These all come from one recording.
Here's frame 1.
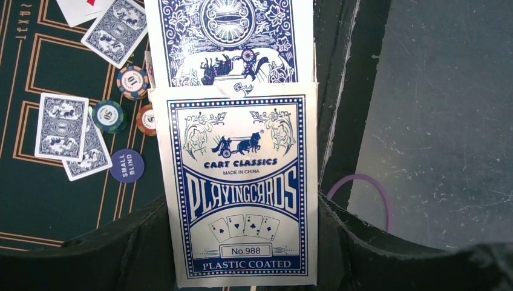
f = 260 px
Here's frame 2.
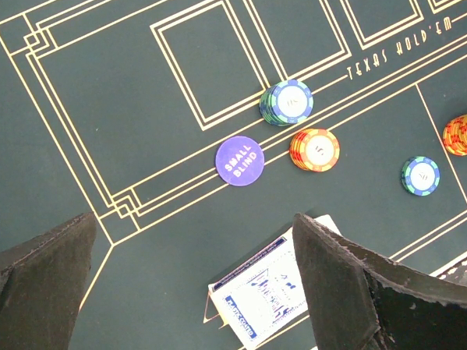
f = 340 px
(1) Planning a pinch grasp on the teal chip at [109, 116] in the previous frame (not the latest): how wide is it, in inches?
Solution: It's about 1.6 inches across.
